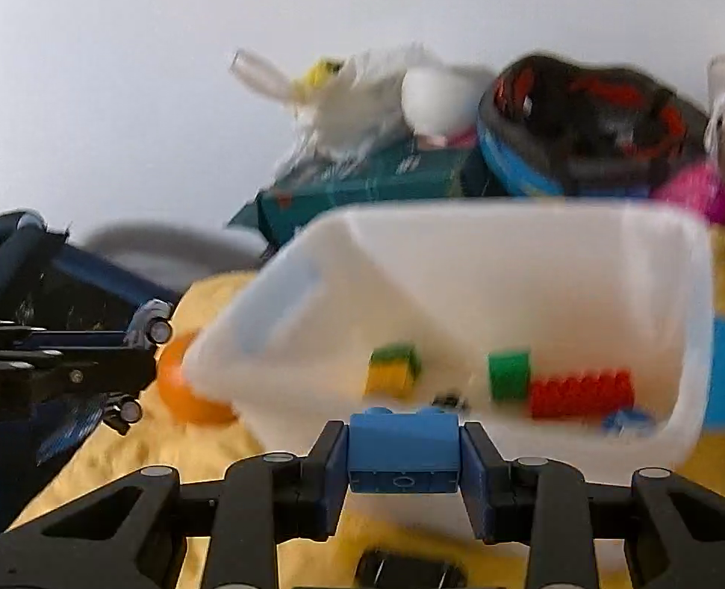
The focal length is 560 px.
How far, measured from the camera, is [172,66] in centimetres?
83.8

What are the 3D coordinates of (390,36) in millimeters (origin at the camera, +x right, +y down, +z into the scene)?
(33, -342, 681)

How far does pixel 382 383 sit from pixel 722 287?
0.265 m

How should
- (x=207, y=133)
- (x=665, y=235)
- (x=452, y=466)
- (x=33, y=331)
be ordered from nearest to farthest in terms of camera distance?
(x=452, y=466) → (x=33, y=331) → (x=665, y=235) → (x=207, y=133)

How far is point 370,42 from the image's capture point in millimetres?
701

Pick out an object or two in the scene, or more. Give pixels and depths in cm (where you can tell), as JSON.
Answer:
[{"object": "black toy car", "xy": [411, 570], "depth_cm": 29.7}, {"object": "yellow cloth", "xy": [109, 472]}, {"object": "green-yellow brick", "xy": [392, 369], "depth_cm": 44.2}, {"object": "blue brick", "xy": [405, 452], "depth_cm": 12.8}, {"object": "red brick", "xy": [582, 395], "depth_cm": 36.1}, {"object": "green brick", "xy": [509, 374], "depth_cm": 38.4}]

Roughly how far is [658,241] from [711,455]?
14.4cm

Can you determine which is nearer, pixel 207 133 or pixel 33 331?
pixel 33 331

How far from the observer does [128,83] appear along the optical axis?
891 millimetres

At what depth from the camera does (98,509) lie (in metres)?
0.079

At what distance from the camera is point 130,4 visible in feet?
2.587

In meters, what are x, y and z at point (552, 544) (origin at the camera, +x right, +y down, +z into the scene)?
(0.025, 0.034, 0.067)

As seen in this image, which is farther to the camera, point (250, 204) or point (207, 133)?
point (207, 133)

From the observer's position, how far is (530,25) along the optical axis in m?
0.598

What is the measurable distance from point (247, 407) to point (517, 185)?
0.367m

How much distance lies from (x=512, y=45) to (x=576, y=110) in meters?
0.115

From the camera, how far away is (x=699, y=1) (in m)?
0.484

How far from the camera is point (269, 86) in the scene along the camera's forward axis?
0.558m
